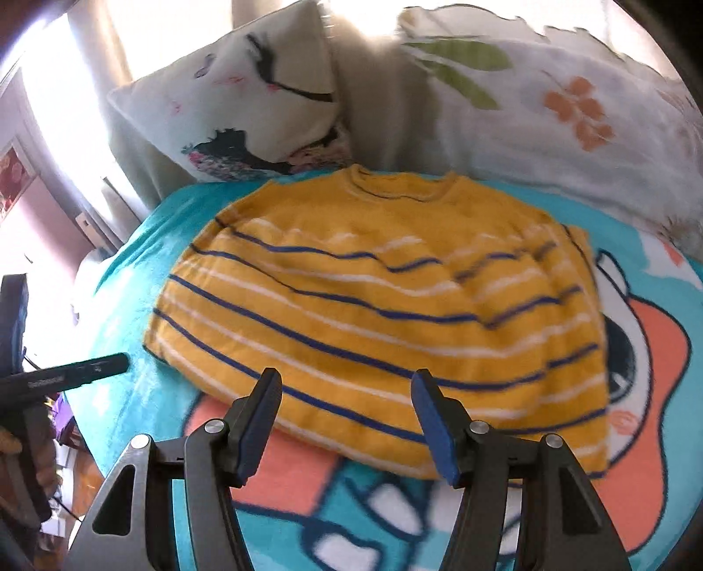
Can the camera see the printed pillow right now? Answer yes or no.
Yes.
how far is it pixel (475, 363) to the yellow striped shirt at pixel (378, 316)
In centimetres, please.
About 7 cm apart.
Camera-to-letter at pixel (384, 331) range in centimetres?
I can't spot any letter.
